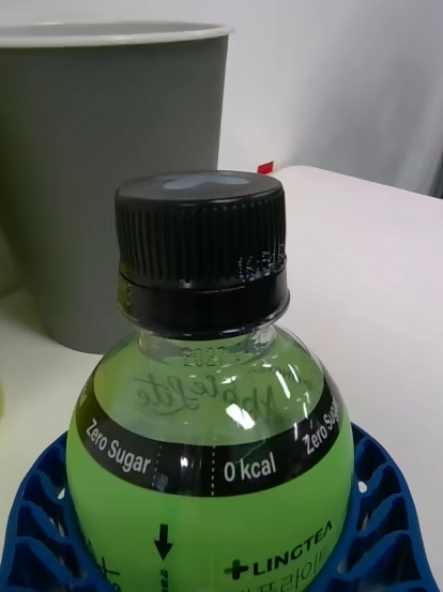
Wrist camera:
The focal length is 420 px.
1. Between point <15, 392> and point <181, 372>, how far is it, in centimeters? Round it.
27 cm
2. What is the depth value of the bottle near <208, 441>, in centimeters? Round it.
9 cm
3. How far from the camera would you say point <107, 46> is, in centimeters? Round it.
20 cm
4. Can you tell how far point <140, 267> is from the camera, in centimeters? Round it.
9 cm
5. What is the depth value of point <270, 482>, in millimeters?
88 mm
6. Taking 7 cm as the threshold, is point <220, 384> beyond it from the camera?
Yes
